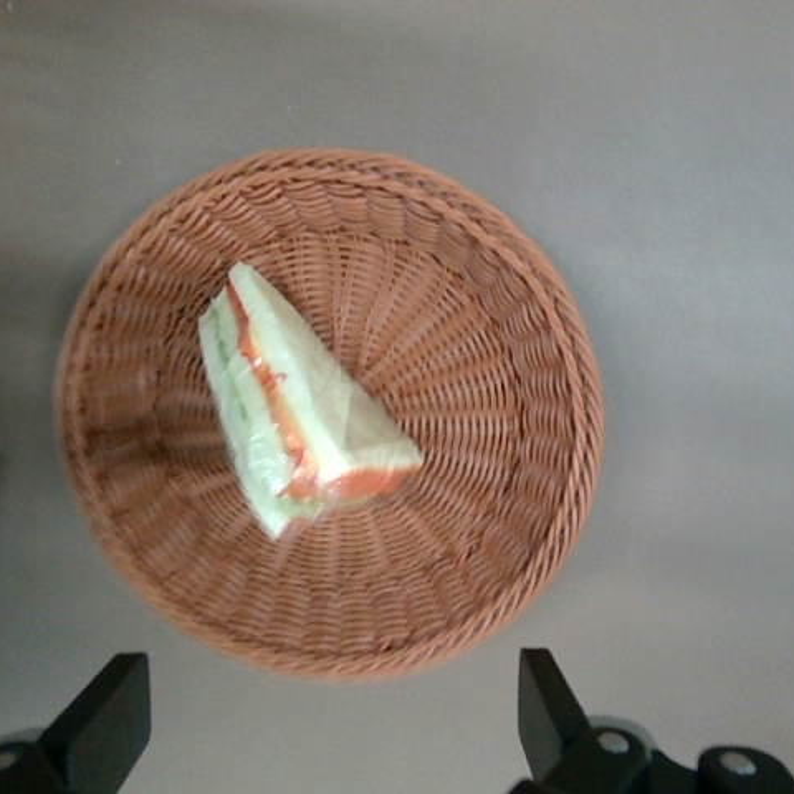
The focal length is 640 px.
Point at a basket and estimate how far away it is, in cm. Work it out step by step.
Pixel: (520, 316)
Opposite edges: (134, 223), (530, 602)
Span in pixels = √((530 − 134)² + (602 − 223)²) = 548 px
Real span ≈ 28.7 cm
Distance from the camera = focal length × real span / span in pixels = 640 × 28.7 / 548 = 33.5 cm
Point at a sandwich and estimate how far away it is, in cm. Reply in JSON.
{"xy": [323, 414], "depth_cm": 28.8}
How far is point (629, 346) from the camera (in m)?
0.386
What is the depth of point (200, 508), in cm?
39.9
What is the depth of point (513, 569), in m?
0.364
